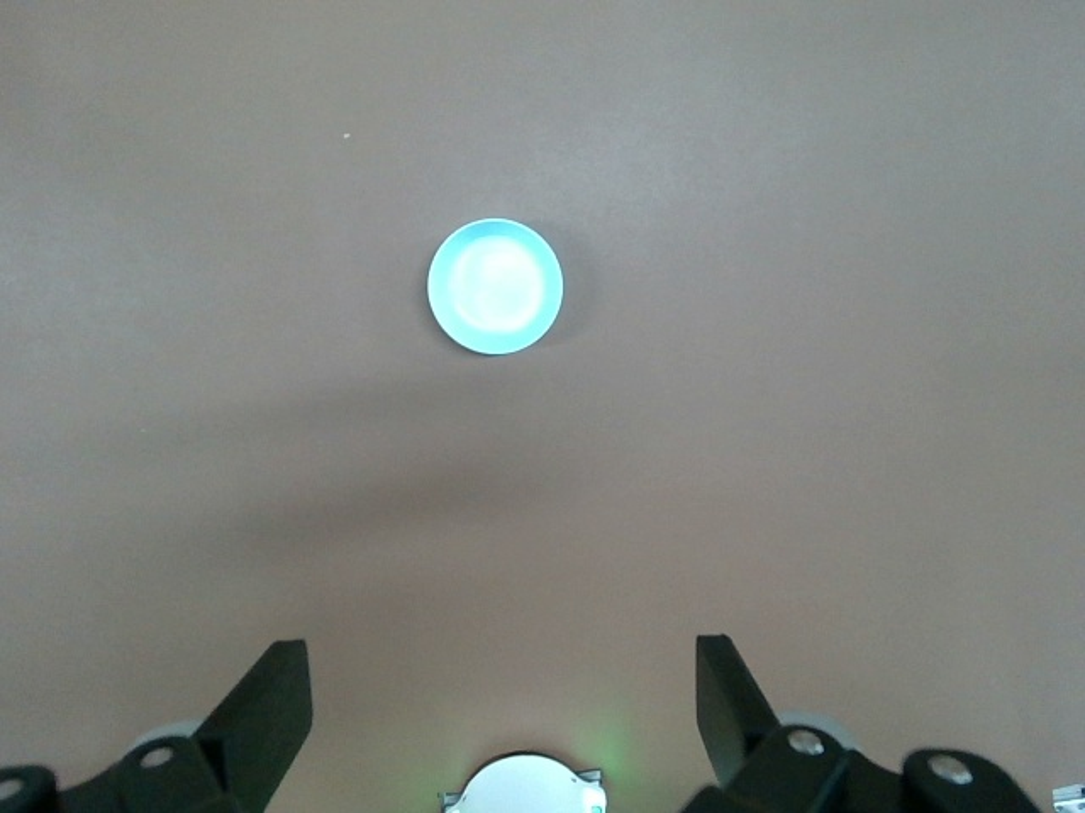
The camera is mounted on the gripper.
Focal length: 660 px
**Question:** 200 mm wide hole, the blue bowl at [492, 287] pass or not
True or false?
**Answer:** true

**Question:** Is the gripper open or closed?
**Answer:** Wide open

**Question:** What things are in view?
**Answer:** A small round light-blue dish on a plain grey-brown surface, two black gripper fingers, and a white rounded part at the bottom edge.

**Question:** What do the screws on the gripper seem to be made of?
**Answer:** Shiny metal

